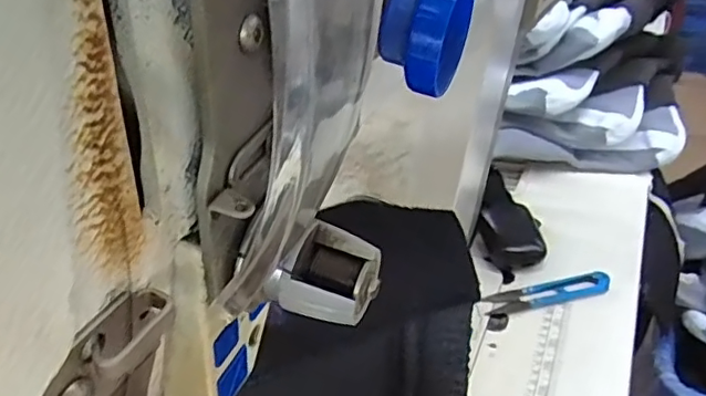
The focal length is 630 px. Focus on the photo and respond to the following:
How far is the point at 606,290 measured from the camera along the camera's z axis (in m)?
0.58

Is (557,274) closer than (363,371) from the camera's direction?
No

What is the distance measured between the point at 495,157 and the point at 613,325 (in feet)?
0.93

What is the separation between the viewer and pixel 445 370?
0.26 meters

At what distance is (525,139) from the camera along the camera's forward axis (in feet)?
2.55

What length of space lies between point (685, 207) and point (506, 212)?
0.42m

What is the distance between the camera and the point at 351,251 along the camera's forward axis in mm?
143

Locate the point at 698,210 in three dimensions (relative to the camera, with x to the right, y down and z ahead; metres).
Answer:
(0.499, 0.018, 0.904)

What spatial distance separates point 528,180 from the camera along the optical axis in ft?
2.45

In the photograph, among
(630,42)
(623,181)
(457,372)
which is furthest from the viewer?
(630,42)

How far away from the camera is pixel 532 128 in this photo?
774mm

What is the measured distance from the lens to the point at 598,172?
76.4 centimetres

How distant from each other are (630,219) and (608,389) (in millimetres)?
249

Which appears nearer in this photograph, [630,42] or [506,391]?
[506,391]

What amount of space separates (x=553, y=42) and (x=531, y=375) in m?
0.45

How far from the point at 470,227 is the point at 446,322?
1.459ft

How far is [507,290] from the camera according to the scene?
59.8cm

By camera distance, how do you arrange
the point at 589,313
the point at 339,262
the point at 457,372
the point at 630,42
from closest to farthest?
the point at 339,262 < the point at 457,372 < the point at 589,313 < the point at 630,42

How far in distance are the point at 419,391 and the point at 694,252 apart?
74.7 cm

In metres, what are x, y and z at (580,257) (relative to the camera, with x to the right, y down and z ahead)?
(0.221, 0.058, 0.609)

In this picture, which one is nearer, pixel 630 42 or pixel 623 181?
pixel 623 181

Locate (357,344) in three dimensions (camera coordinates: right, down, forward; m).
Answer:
(0.002, 0.062, 0.263)

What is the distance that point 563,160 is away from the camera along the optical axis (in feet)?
2.53
